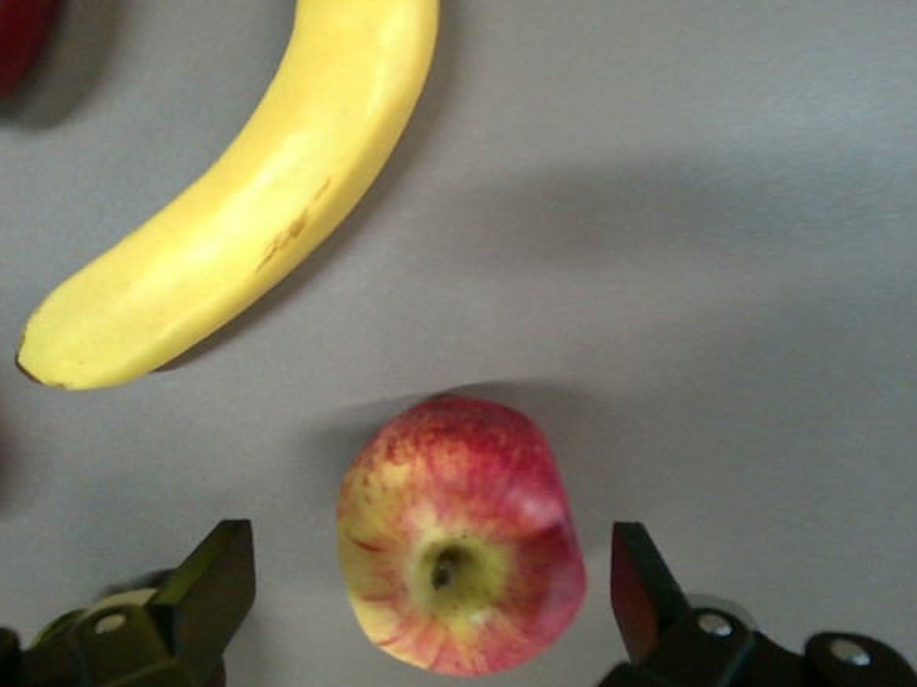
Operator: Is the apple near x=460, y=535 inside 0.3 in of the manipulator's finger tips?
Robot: no
